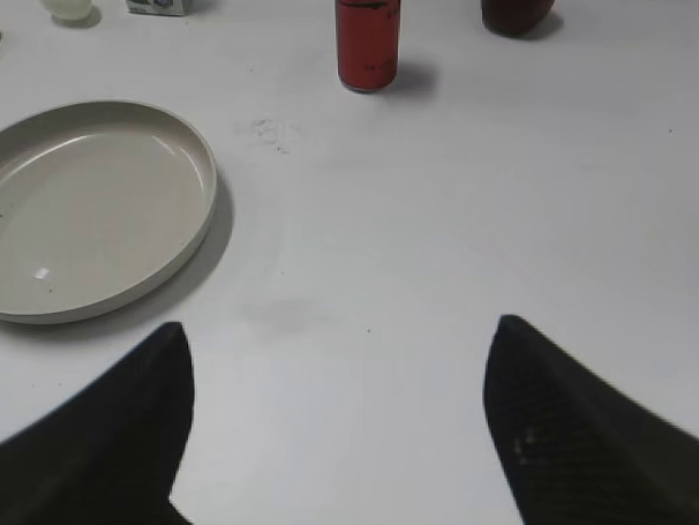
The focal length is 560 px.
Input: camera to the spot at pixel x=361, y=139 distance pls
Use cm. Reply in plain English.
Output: Estimated at 48.6 centimeters.
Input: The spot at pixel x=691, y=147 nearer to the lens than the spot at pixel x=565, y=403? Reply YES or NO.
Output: NO
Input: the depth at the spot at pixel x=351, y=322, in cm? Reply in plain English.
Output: 38.2 centimeters or so.
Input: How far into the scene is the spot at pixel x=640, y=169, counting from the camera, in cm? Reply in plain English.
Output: About 45.5 centimeters.
